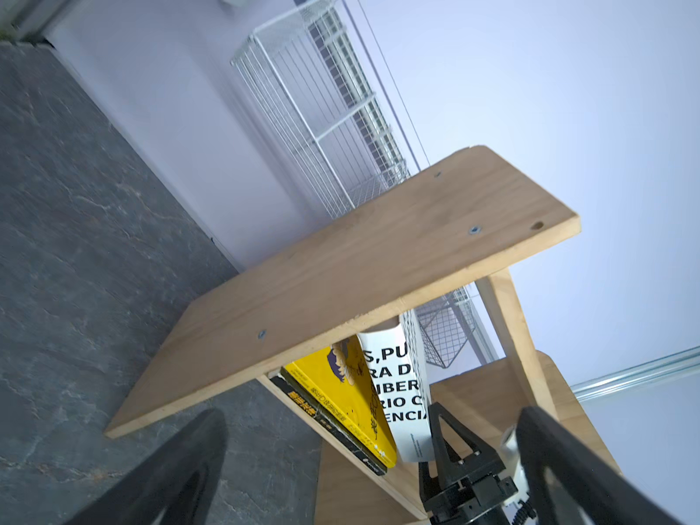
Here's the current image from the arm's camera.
So how far away from us is the spot at [648, 64] in this picture in cm? Answer: Roughly 43.0 cm
How much more remote from the camera is the spot at [657, 75] than the spot at [73, 498] in cm? Answer: Roughly 14.1 cm
Let me know the depth of the spot at [222, 457]. Answer in cm. Answer: Roughly 9.8 cm
Is it more than 20 cm from the camera to the spot at [247, 151]? Answer yes or no. Answer: Yes
Measure the spot at [316, 273] to the spot at [648, 64], straight line. Answer in cm. Answer: Roughly 59.4 cm
Measure the straight-line distance from the spot at [657, 75] to the spot at [328, 412]. Answer in cm. Answer: Roughly 67.2 cm
What is the Euclidean distance between the spot at [222, 457] and the spot at [73, 498] in cm? Answer: Roughly 33.0 cm
